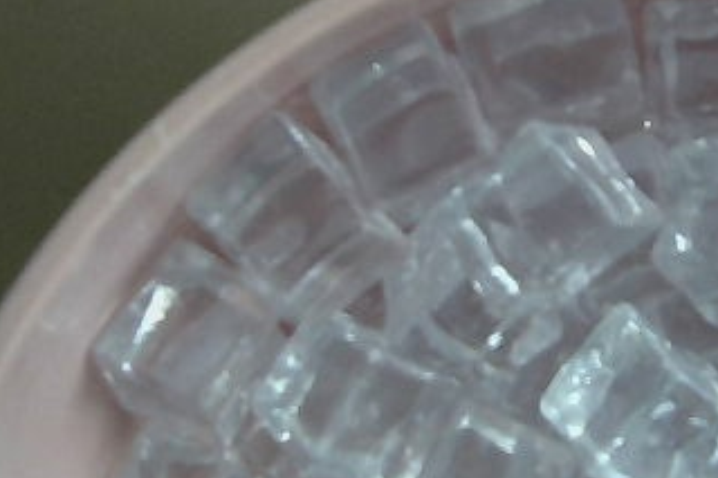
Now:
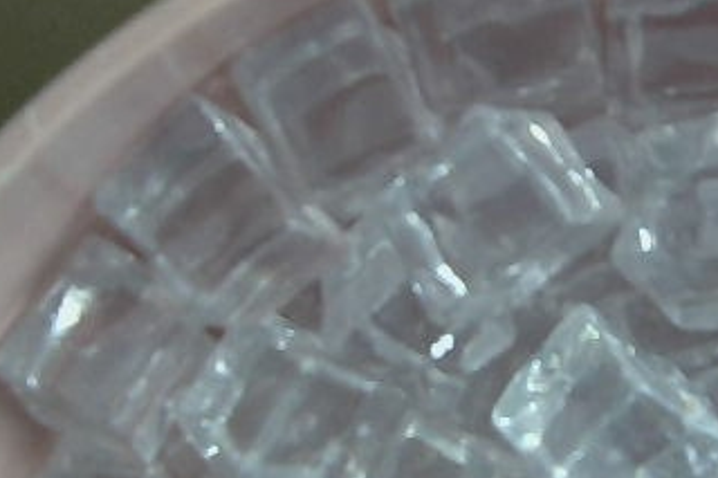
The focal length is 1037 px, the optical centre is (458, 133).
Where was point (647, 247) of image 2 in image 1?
[683, 250]
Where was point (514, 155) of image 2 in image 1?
[565, 165]
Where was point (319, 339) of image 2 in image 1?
[382, 335]
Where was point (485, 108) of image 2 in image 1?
[537, 123]
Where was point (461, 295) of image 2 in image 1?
[513, 293]
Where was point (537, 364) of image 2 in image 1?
[580, 359]
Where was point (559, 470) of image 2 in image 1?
[602, 454]
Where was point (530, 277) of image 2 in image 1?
[576, 277]
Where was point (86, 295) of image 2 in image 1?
[172, 293]
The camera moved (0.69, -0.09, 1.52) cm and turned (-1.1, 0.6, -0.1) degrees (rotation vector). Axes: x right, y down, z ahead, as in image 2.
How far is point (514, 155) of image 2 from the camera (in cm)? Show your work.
In image 1: (565, 165)
Lens distortion: small
Corrected for the turn = (565, 165) rotated by (1.1, -0.6, 0.1) degrees = (554, 145)
Disparity in x = 554 − 514 = 40 px
Pixels from centre = 554 − 458 = 96 px
Depth = (focal length × move right − pixels from centre × move ahead) / disparity = (1037 × 0.69 − 96 × 1.52) / 40 = (715.53 − 145.92) / 40 = 569.61 / 40 = 14.2 cm
